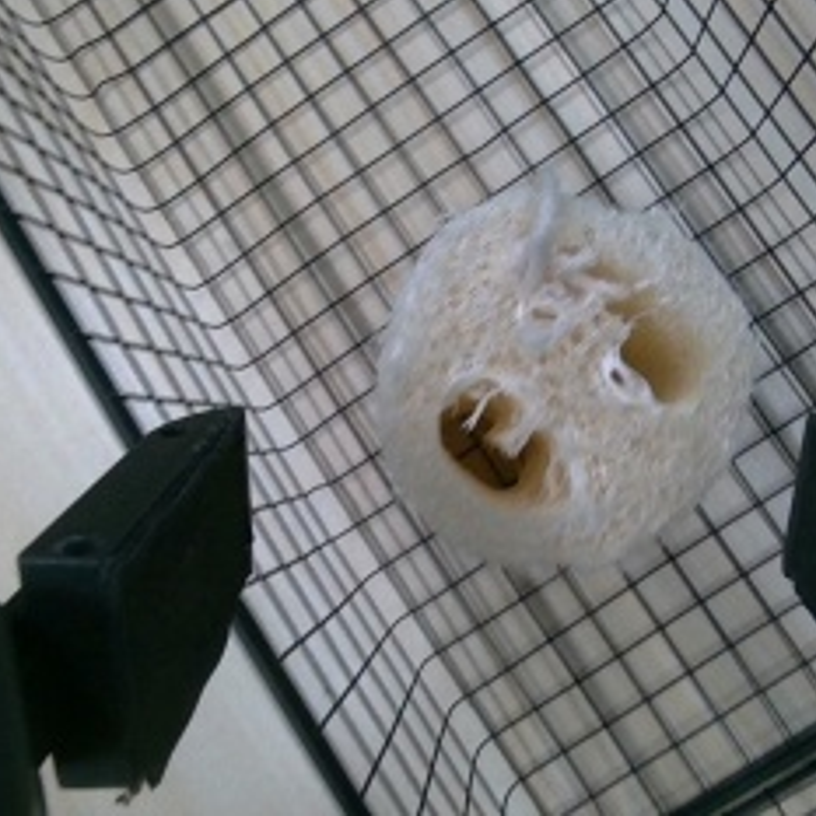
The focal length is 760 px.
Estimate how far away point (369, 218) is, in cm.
20.6
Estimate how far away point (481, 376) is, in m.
0.12
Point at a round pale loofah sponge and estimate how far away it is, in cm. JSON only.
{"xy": [565, 362], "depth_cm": 11.9}
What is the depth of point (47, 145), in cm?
21.9
